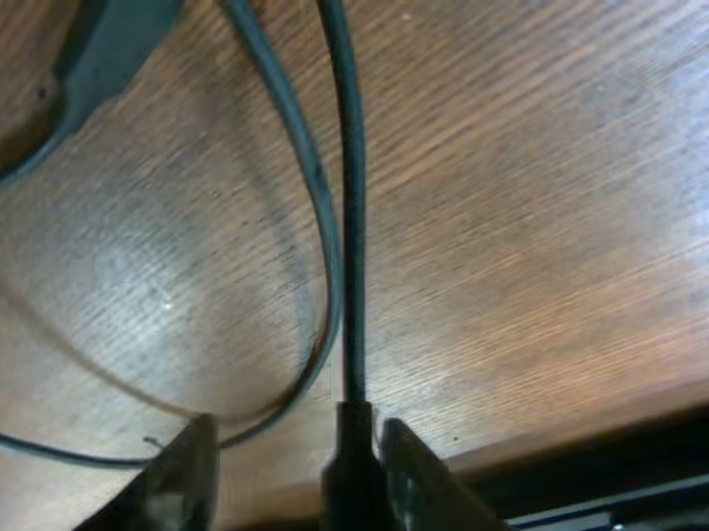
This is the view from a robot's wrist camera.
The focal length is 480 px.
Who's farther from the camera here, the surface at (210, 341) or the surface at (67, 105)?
The surface at (210, 341)

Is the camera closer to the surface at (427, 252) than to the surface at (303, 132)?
No

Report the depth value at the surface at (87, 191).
4.5 inches

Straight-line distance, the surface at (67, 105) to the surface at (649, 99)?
4.9 inches

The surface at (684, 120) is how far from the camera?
4.3 inches

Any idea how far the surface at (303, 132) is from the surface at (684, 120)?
3.2 inches

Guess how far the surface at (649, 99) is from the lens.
4.2 inches

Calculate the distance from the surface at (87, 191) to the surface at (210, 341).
2.5 inches

